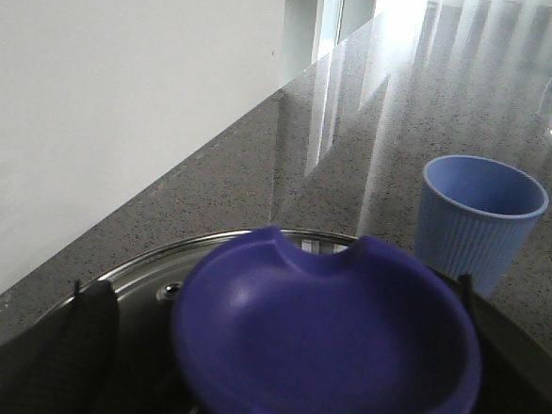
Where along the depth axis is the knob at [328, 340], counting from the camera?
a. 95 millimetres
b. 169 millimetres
a
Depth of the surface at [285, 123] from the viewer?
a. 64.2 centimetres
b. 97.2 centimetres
a
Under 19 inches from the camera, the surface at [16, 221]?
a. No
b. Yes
b
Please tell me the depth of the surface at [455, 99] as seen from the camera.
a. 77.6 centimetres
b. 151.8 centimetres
a
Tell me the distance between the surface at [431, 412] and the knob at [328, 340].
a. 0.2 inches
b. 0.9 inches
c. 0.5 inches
b
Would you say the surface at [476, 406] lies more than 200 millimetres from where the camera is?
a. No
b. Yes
a
